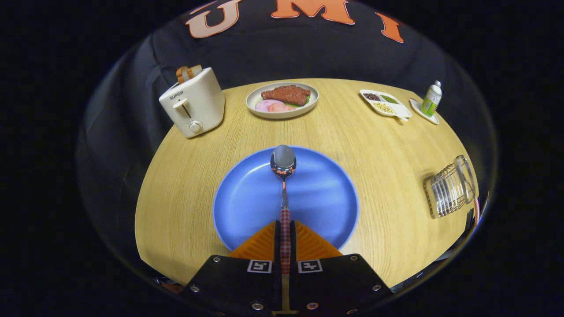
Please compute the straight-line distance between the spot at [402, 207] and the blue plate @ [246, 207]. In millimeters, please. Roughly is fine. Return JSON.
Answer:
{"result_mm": 270}
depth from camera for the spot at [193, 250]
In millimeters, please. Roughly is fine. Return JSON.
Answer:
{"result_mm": 173}
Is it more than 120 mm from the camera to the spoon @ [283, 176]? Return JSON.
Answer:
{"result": true}
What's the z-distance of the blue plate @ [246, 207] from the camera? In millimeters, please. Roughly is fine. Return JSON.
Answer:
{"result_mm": 211}
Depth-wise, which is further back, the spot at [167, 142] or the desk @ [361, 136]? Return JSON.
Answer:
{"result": "spot at [167, 142]"}
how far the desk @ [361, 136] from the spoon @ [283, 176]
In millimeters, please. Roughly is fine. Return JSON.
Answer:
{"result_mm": 208}
